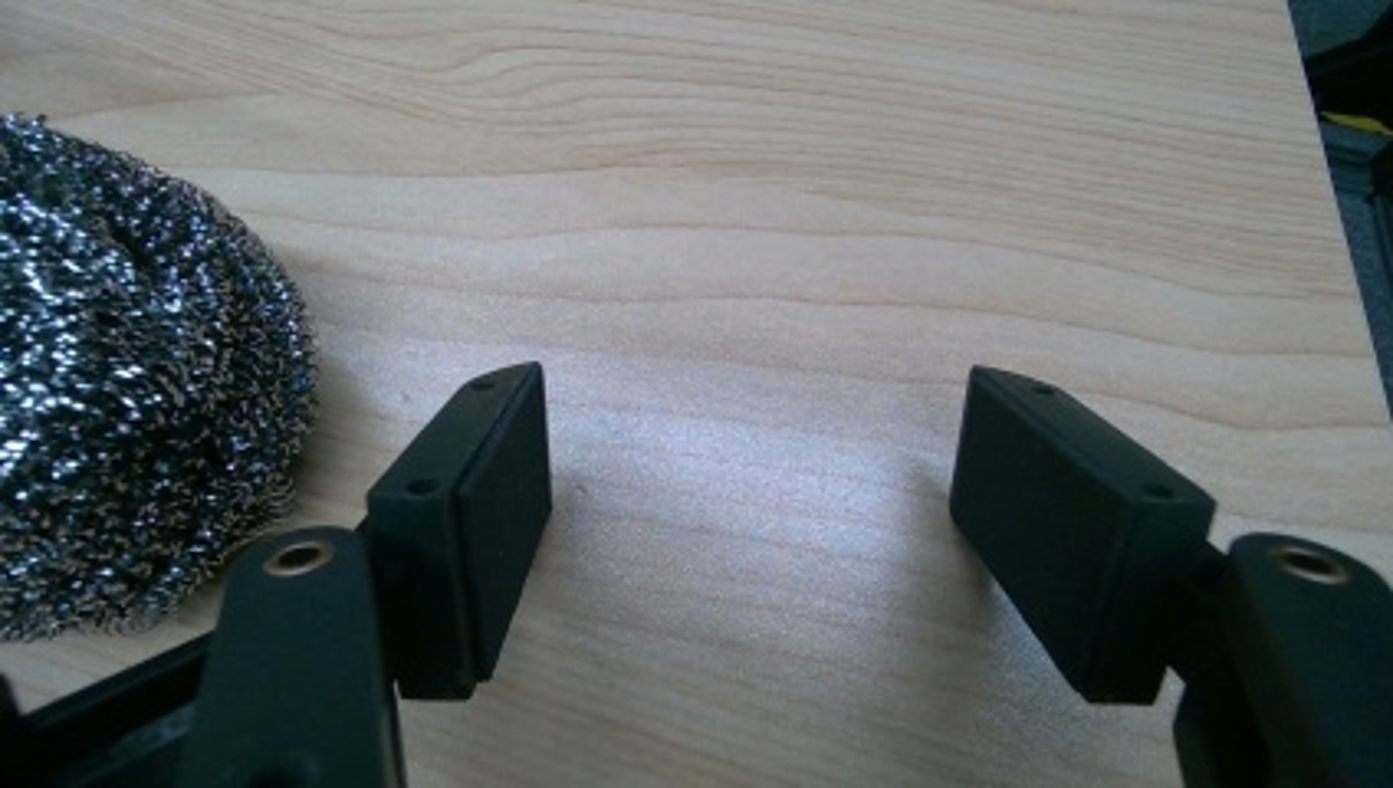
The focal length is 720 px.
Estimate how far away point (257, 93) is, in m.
0.150
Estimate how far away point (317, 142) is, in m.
0.143
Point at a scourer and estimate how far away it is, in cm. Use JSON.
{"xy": [156, 346], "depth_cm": 7.6}
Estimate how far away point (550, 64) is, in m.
0.155
